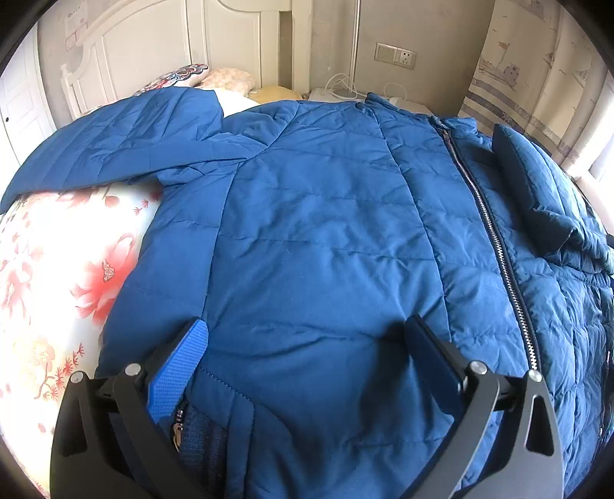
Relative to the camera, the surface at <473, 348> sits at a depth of 9 centimetres.
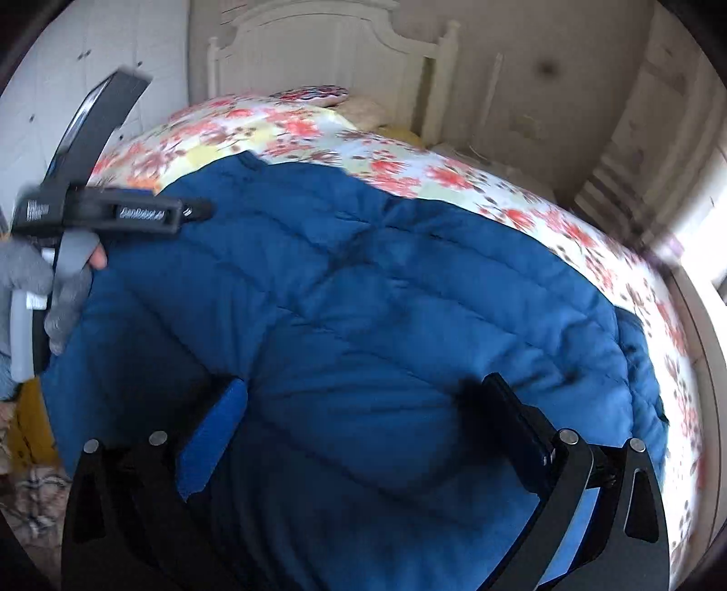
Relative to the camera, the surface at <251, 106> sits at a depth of 43 centimetres.
